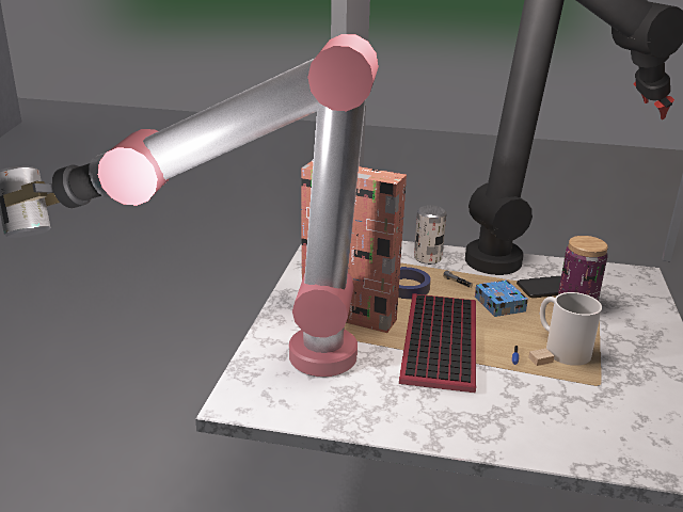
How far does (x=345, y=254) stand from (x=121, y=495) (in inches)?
57.34

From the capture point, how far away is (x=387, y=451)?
108.6 cm

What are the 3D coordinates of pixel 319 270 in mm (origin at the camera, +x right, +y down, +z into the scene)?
(-36, 24, 1176)

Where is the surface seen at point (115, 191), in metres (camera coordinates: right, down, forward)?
(-0.348, -0.100, 1.104)

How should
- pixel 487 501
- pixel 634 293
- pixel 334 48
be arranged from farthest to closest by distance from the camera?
pixel 487 501 > pixel 634 293 > pixel 334 48

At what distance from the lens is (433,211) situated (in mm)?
1605

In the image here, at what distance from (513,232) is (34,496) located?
5.481 feet

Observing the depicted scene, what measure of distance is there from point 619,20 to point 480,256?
557 millimetres

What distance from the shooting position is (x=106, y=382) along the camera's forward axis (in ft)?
8.975

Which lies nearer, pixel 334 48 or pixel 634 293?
pixel 334 48

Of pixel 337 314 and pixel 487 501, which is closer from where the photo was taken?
pixel 337 314

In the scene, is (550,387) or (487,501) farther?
(487,501)

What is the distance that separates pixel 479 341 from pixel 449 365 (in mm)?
123

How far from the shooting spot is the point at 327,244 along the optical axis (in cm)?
115.3

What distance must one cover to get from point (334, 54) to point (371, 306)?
0.523 m

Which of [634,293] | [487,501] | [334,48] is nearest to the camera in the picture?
[334,48]

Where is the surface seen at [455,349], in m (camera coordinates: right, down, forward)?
(0.206, 0.169, 1.298)

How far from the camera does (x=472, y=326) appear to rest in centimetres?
137.2

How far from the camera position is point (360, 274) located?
4.401ft

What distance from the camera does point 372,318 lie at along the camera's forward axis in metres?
1.370

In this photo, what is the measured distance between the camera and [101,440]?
2.445 meters

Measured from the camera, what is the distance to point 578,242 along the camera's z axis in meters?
1.408

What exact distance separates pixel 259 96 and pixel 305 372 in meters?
0.479
